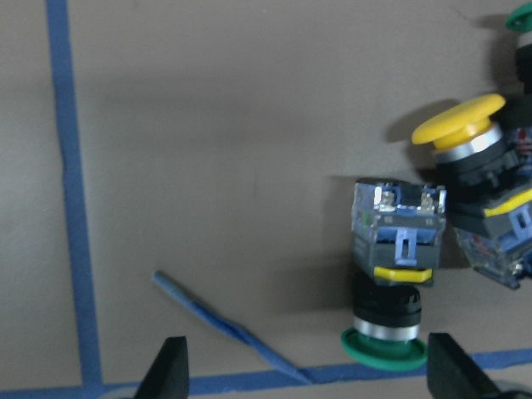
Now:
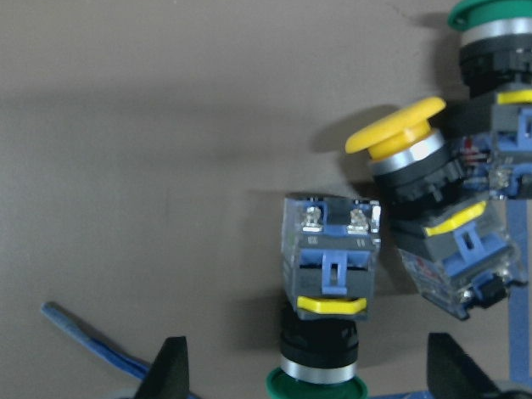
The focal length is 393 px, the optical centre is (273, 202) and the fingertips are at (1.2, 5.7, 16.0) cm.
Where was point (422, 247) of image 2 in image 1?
[480, 226]
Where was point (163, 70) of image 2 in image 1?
[251, 69]
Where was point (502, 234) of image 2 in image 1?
out of view
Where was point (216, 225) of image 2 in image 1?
[297, 205]
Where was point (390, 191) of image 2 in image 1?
[453, 177]
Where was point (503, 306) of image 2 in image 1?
out of view
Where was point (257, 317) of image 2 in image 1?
[331, 282]
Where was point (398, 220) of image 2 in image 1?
[457, 202]
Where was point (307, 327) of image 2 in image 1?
[379, 292]
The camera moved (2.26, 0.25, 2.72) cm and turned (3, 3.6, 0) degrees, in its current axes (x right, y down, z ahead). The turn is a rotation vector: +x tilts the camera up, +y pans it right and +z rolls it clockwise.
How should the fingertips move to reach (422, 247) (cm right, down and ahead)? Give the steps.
Same point in image 1: (480, 226)
Lens distortion: small
Without the rotation = (480, 226) rotated by (-3, -3.6, 0) degrees = (450, 246)
Disparity in x = 450 - 422 = 28 px
Pixels from centre = 450 - 273 = 177 px
Depth = (focal length × move right - pixels from centre × move ahead) / disparity = (393 × 2.26 - 177 × 2.72) / 28 = (888.18 - 481.44) / 28 = 406.74 / 28 = 14.5 cm
Right of the camera = (x - centre x) × depth / focal length = (422 - 273) × 14.5 / 393 = 5.5 cm
Down from the camera = (y - centre y) × depth / focal length = (247 - 202) × 14.5 / 393 = 1.7 cm
Offset = (right, down, depth) - fingertips = (5.5, 1.7, 14.5) - (1.2, 5.7, 16.0) = (4.3, -4.0, -1.5) cm
Is that point where the fingertips would close? no
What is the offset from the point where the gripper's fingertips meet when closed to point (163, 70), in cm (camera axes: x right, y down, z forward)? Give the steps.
Same point in image 1: (251, 69)
Lens distortion: small
Without the rotation = (251, 69) rotated by (-3, -3.6, 0) degrees = (227, 91)
Disparity in x = 227 - 163 = 64 px
Pixels from centre = 227 - 273 = -46 px
Depth = (focal length × move right - pixels from centre × move ahead) / disparity = (393 × 2.26 - (-46) × 2.72) / 64 = (888.18 - (-125.12)) / 64 = 1013.3 / 64 = 15.8 cm
Right of the camera = (x - centre x) × depth / focal length = (163 - 273) × 15.8 / 393 = -4.4 cm
Down from the camera = (y - centre y) × depth / focal length = (70 - 202) × 15.8 / 393 = -5.3 cm
Offset = (right, down, depth) - fingertips = (-4.4, -5.3, 15.8) - (1.2, 5.7, 16.0) = (-5.6, -11.0, -0.2) cm
Is that point where the fingertips would close? no
